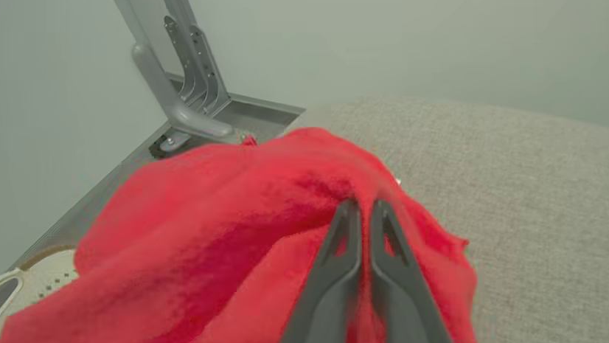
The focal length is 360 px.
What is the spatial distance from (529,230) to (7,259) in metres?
0.775

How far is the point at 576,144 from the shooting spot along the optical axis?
24.4cm

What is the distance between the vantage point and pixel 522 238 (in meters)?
0.195

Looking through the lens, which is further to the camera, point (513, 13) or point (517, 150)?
point (513, 13)

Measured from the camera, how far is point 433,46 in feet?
1.905

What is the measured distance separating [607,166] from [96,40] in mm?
784

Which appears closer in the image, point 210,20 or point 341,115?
point 341,115

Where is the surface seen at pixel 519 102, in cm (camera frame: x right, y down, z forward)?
(35.7, -11.6, 56.0)

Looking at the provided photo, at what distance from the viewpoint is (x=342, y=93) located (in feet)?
2.456

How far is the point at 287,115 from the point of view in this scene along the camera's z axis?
34.85 inches

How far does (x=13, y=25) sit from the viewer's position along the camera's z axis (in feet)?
1.912

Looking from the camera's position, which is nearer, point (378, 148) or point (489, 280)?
point (489, 280)

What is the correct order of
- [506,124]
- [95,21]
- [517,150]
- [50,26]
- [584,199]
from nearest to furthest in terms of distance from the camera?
1. [584,199]
2. [517,150]
3. [506,124]
4. [50,26]
5. [95,21]

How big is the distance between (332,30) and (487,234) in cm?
55.2

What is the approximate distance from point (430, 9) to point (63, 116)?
64.2 centimetres

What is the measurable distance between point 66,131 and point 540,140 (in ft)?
2.420

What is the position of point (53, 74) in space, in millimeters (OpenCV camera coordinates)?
(-412, -160, 648)

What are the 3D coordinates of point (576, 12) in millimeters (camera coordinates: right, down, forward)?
(365, -216, 440)

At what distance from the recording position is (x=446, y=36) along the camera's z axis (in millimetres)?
558

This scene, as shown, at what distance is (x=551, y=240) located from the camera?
18.9 centimetres

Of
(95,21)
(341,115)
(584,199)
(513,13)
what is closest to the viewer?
(584,199)

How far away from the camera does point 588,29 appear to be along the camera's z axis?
444mm

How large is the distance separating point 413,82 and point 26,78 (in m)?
0.633
